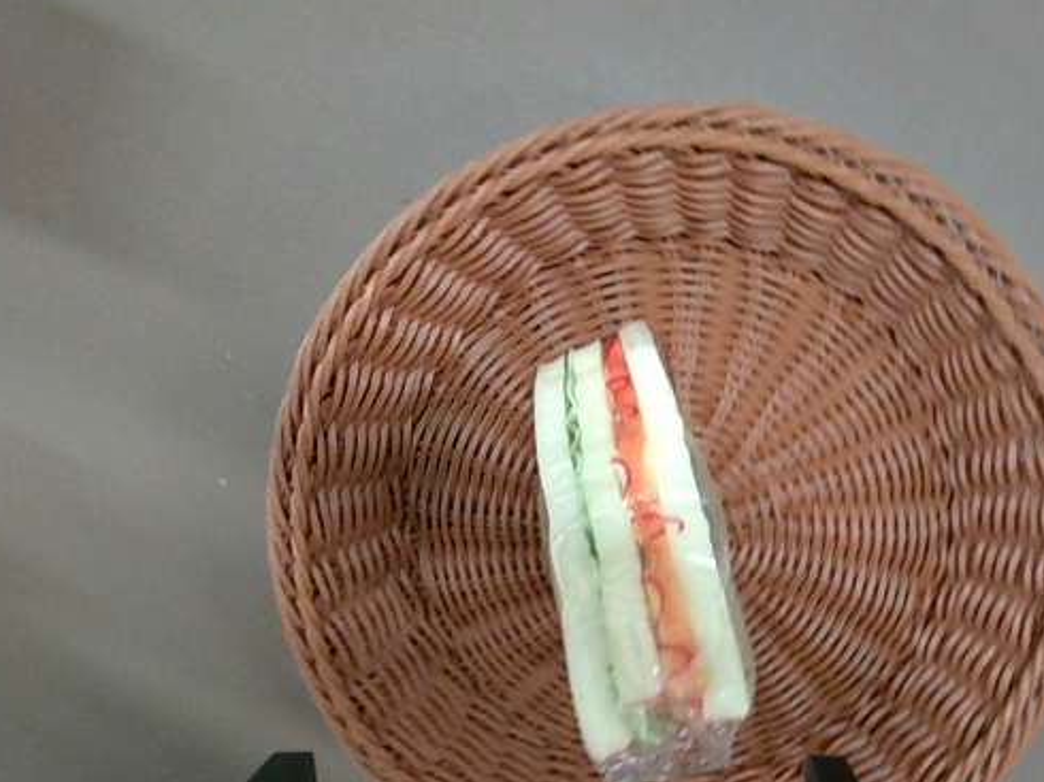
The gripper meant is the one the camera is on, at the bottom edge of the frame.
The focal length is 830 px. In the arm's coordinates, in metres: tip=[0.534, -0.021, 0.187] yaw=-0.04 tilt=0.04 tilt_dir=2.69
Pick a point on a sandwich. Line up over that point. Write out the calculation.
Sandwich: at (640, 557)
Where the gripper would land: (591, 653)
Error right in the picture ≈ 0.014 m
Error up in the picture ≈ 0.024 m
Picture right, in the arm's axes = (cos(yaw), sin(yaw)) = (cos(-0.04), sin(-0.04)) = (0.999, -0.040)
Picture up, in the arm's axes = (-sin(yaw), cos(yaw)) = (0.040, 0.999)
Move = error right × picture right + error up × picture up = 0.014 × (0.999, -0.040) + 0.024 × (0.040, 0.999) = (0.015, 0.023) m
New position = tip + move = (0.534, -0.021) + (0.015, 0.023) = (0.549, 0.002) m
Length of the move = √(0.015² + 0.023²) = 0.027 m
Lined up already (within 0.02 m)? 0.027 ≥ 0.02, so no
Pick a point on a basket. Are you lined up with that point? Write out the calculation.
Basket: at (919, 410)
Where the gripper would land: (591, 653)
Error right in the picture ≈ 0.122 m
Error up in the picture ≈ 0.062 m
Picture right, in the arm's axes = (cos(yaw), sin(yaw)) = (cos(-0.04), sin(-0.04)) = (0.999, -0.040)
Picture up, in the arm's axes = (-sin(yaw), cos(yaw)) = (0.040, 0.999)
Move = error right × picture right + error up × picture up = 0.122 × (0.999, -0.040) + 0.062 × (0.040, 0.999) = (0.124, 0.057) m
New position = tip + move = (0.534, -0.021) + (0.124, 0.057) = (0.658, 0.036) m
Length of the move = √(0.124² + 0.057²) = 0.136 m
Lined up (within 0.02 m)? 0.136 ≥ 0.02, so no
